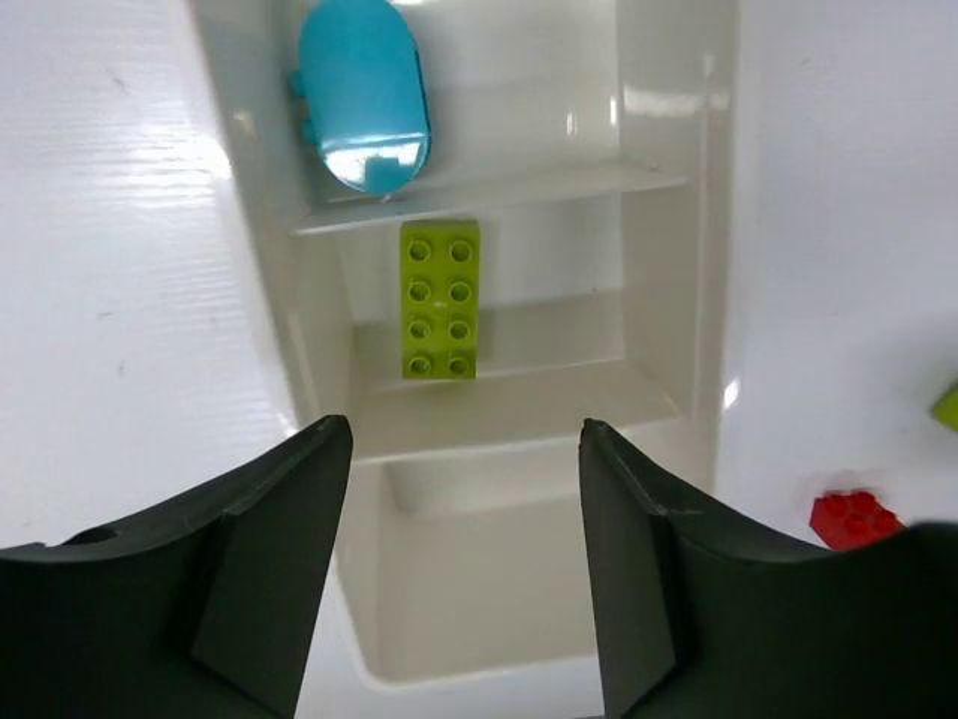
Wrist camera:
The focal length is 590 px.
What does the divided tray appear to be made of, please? The tray seems to be made of glossy plastic.
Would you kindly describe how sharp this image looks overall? Somewhat soft and slightly blurry.
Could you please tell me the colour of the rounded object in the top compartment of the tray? The rounded object is a bright teal blue.
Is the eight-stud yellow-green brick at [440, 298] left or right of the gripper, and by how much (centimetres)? 1.0 centimetres to the left
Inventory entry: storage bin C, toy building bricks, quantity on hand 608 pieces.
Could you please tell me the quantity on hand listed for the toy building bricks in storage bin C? 608 pieces
